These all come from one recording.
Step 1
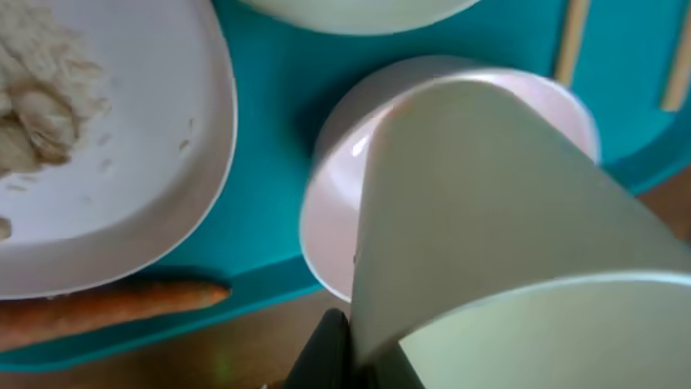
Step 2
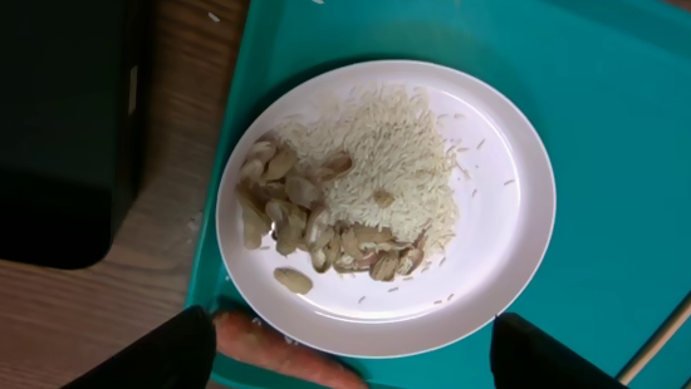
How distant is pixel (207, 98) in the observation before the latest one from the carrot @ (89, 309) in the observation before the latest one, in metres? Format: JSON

{"answer_m": 0.126}

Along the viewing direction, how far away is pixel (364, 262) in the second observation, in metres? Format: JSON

{"answer_m": 0.244}

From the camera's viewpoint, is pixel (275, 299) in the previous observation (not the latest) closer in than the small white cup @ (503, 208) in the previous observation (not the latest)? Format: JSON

{"answer": false}

